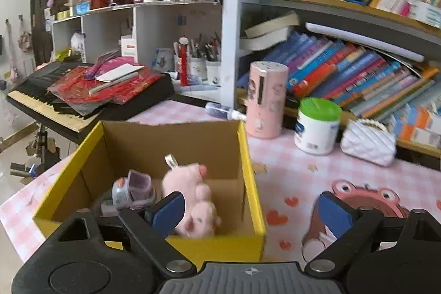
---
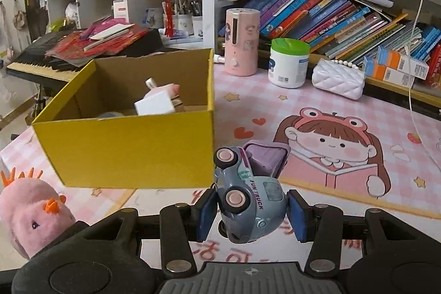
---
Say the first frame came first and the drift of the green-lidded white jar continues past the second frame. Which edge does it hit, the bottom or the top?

the top

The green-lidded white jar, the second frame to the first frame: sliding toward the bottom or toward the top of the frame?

toward the bottom

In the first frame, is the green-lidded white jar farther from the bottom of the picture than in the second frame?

no

